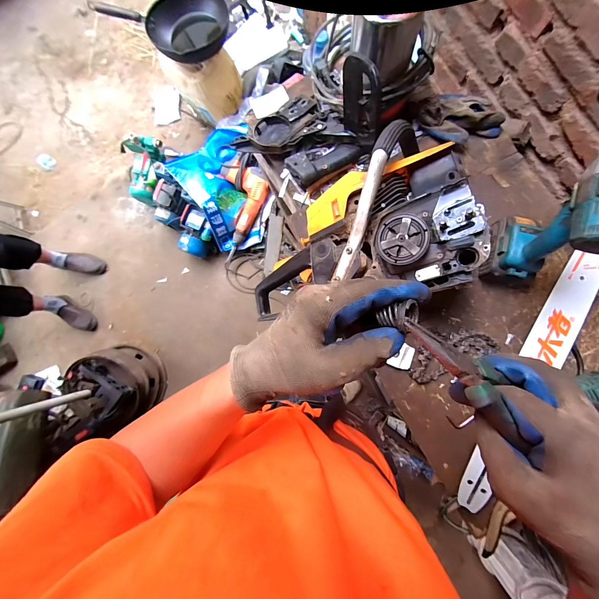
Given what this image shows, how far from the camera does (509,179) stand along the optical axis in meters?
0.562

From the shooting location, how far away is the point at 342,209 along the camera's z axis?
43.0cm

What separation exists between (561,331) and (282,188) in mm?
596

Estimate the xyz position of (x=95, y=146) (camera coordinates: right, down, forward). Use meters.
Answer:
(-1.194, -0.906, 1.764)

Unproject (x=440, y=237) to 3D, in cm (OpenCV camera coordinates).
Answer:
(19.3, -8.5, 38.6)

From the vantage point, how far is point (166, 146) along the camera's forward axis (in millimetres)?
1551

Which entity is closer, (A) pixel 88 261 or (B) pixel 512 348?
(B) pixel 512 348

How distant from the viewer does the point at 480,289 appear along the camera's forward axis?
21.14 inches

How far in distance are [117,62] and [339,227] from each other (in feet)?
7.777

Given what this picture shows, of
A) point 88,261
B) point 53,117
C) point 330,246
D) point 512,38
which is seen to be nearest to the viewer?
point 330,246

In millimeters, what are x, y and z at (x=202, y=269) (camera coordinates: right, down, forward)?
(-476, -151, 1462)

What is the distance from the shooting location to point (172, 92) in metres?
1.771

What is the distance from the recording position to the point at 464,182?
376 millimetres

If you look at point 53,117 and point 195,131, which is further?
point 53,117

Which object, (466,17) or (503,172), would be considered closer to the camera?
(503,172)

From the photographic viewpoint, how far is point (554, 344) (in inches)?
19.60

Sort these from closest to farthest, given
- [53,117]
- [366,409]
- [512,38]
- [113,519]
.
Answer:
[113,519], [512,38], [366,409], [53,117]

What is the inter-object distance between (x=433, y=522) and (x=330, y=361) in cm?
140.5

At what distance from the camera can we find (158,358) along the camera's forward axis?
4.885ft

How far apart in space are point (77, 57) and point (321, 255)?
245.0 cm

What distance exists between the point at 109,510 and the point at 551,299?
0.698 meters

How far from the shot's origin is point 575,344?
0.504 meters

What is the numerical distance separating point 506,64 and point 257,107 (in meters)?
0.609
